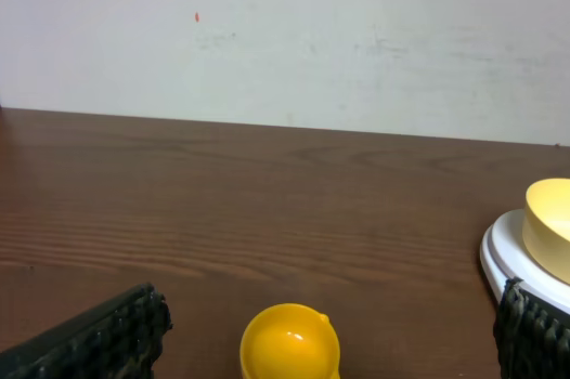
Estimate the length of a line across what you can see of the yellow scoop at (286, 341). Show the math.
True size ≈ 6.3 cm
Endpoints: (242, 341), (337, 341)
Size in the image = 337 − 242 = 95 px
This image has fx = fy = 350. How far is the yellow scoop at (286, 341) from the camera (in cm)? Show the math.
Depth = focal length × true size / size in the image = 350 × 6.3 / 95 = 23.2 cm
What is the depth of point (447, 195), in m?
0.46
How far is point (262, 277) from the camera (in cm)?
31.7
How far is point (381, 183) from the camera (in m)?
0.47
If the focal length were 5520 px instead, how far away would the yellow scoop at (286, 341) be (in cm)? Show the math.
Depth = focal length × true size / size in the image = 5520 × 6.3 / 95 = 366.1 cm
